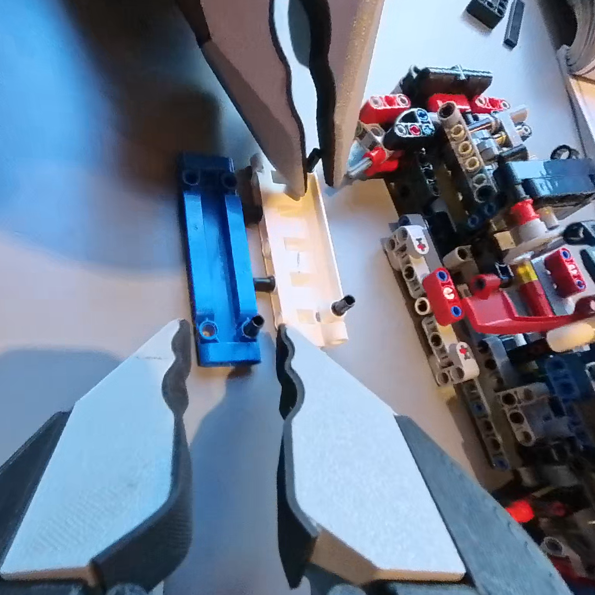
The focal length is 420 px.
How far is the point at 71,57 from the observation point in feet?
0.61

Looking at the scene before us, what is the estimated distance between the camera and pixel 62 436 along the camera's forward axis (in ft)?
0.26

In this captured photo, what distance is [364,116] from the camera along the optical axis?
21.2cm

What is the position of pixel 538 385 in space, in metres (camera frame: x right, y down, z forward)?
(0.093, 0.038, 0.180)

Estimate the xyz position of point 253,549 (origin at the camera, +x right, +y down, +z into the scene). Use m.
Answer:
(-0.015, 0.087, 0.131)

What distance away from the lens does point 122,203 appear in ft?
0.55

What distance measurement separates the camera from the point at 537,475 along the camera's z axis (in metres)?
0.18

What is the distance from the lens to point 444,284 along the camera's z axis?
0.19 metres

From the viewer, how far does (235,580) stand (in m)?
0.12

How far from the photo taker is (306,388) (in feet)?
0.34

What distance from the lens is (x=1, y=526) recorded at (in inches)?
2.24
